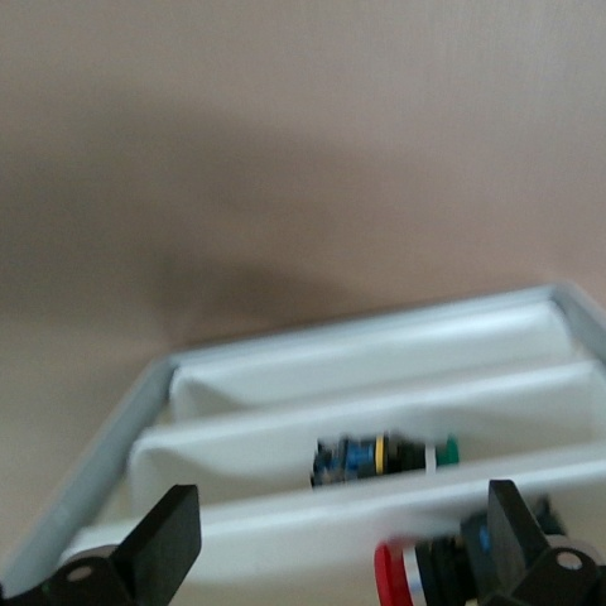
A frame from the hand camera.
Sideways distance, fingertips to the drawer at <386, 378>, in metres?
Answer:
0.016 metres to the right
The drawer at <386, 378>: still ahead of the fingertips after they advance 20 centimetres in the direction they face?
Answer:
No
